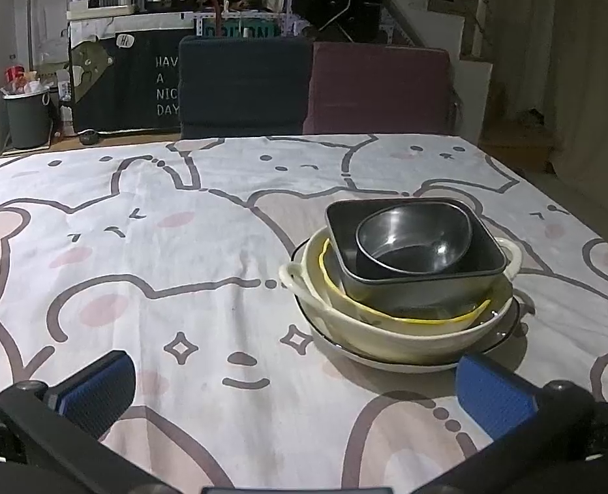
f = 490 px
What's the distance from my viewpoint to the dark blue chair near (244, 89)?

~135.9 cm

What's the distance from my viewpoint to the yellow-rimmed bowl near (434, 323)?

~34.0 cm

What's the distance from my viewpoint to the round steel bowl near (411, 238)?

~42.9 cm

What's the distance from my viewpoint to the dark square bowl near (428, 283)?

~34.3 cm

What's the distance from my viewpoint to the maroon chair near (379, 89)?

~212.9 cm

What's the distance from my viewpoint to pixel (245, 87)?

~135.6 cm

